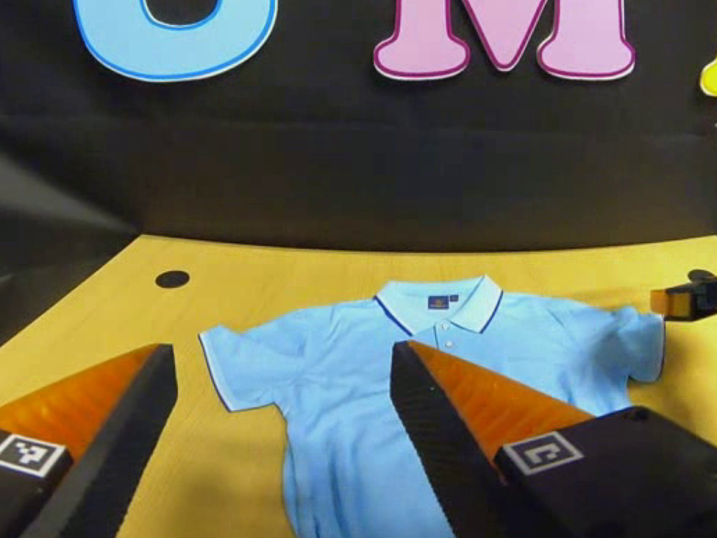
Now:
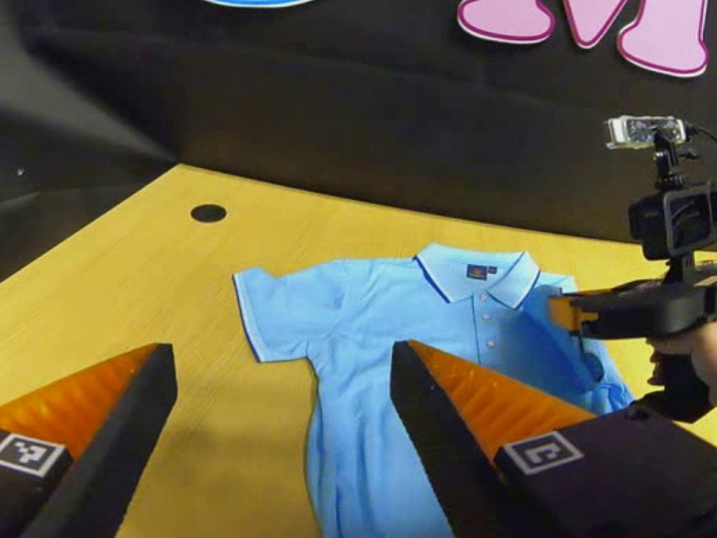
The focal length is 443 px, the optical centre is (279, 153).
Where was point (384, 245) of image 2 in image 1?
[343, 289]
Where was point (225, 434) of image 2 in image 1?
[203, 474]
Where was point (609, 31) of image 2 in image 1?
[527, 49]
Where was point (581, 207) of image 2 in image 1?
[539, 226]
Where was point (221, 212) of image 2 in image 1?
[185, 276]
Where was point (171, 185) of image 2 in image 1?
[136, 255]
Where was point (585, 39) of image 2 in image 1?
[504, 62]
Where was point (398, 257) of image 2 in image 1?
[358, 299]
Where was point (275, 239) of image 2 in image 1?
[238, 297]
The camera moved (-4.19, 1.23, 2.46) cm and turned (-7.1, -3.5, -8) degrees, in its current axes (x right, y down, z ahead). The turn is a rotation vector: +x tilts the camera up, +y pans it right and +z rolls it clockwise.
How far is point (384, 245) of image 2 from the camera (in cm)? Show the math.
Match in image 1: (343, 289)
Lens distortion: too large to triangulate
Depth by eye ≈ 57.9 cm
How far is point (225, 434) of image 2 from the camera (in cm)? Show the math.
Match in image 1: (203, 474)
Lens distortion: too large to triangulate
Depth by eye ≈ 29.7 cm
